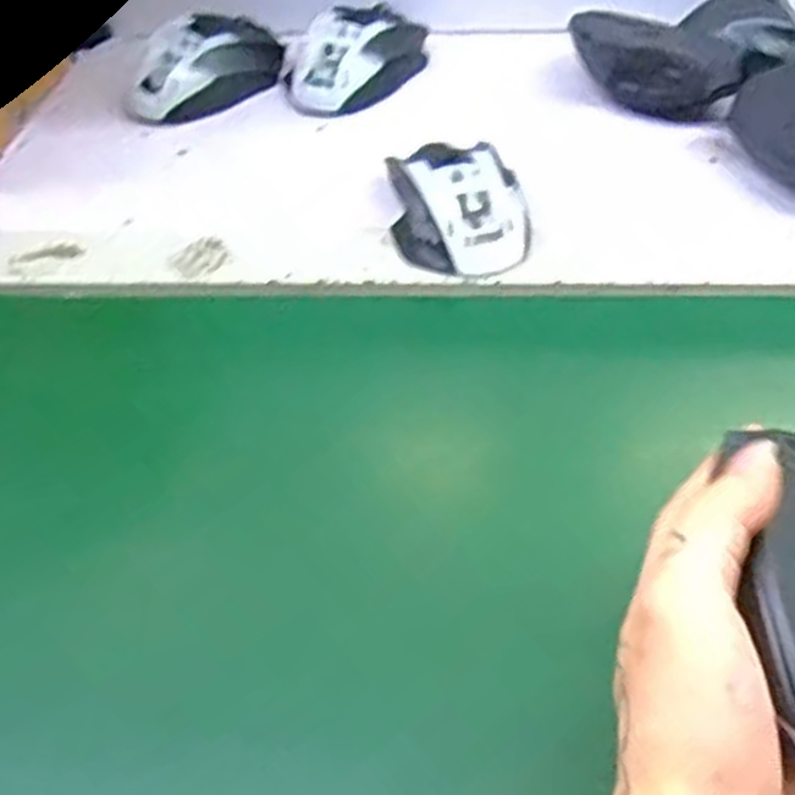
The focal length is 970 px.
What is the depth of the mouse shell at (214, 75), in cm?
65.5
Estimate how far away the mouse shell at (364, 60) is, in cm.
66.2
